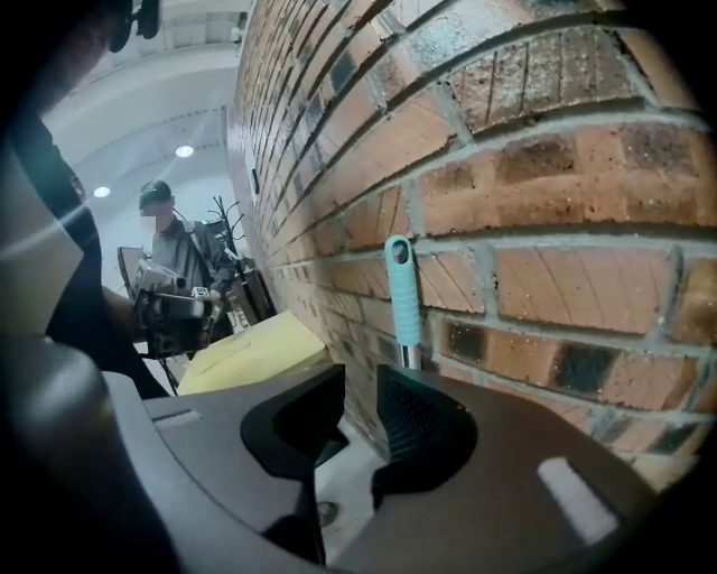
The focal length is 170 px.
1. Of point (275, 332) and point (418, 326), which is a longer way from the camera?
Between point (275, 332) and point (418, 326), the more distant from the lens is point (275, 332).
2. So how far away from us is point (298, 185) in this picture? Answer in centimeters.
The z-distance from the camera to point (298, 185) is 28.8 centimeters.
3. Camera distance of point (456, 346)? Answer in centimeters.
The distance from the camera to point (456, 346) is 14.2 centimeters.
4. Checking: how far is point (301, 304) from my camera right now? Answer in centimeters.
Measured from the camera, point (301, 304) is 63.0 centimeters away.
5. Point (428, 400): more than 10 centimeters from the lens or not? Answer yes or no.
No.
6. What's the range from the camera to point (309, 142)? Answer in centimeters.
Point (309, 142) sits 20.9 centimeters from the camera.
